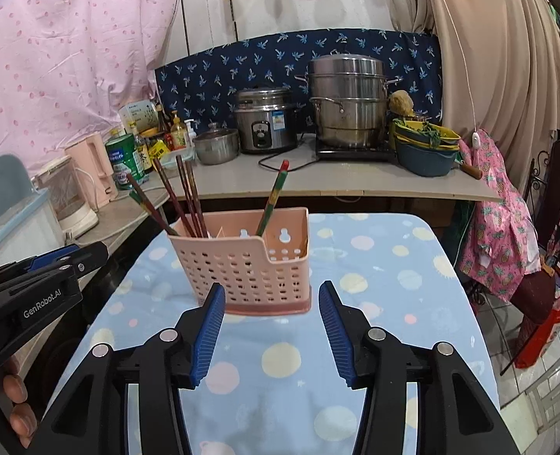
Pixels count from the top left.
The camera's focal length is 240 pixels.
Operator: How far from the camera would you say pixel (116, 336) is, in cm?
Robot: approx. 31.9 centimeters
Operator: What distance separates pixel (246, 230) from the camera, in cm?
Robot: approx. 34.9 centimeters
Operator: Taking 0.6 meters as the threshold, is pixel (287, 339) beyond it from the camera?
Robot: no
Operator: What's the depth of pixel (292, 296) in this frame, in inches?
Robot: approx. 13.1 inches
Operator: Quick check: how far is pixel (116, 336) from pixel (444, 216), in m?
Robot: approx. 0.990 meters
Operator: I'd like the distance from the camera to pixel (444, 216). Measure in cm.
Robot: approx. 71.6 centimeters
